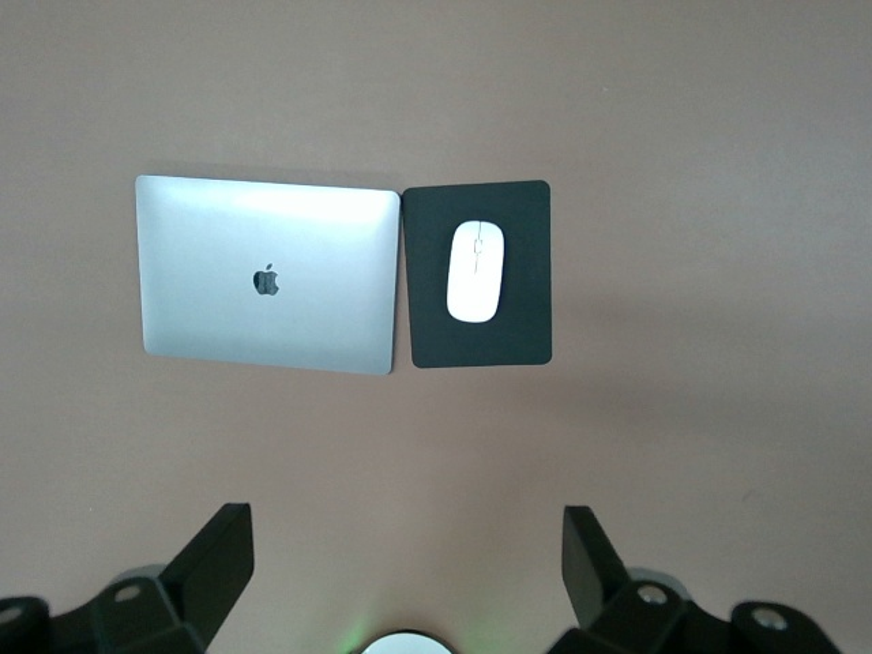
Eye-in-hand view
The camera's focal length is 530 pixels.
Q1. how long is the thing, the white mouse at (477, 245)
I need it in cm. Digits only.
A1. 11.4

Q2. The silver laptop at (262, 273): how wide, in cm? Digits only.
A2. 20.8

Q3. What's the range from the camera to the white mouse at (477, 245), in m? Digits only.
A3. 0.580

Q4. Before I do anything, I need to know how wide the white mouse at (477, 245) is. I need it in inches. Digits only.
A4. 2.2

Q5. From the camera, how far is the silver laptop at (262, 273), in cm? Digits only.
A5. 60.9

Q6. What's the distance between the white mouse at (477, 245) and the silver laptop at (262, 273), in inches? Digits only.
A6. 9.8

